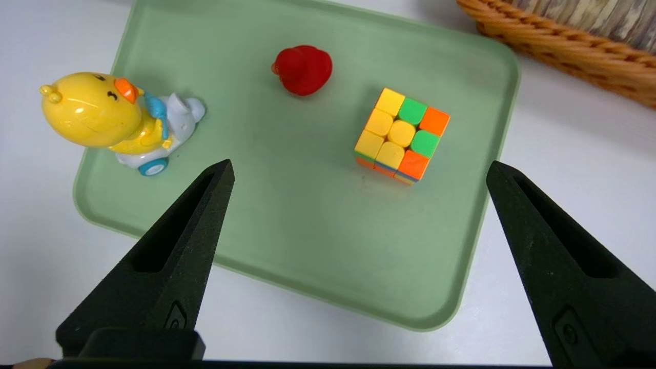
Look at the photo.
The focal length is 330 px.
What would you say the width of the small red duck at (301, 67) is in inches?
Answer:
1.8 inches.
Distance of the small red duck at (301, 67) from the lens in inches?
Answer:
11.3 inches.
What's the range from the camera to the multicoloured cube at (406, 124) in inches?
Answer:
9.9 inches.
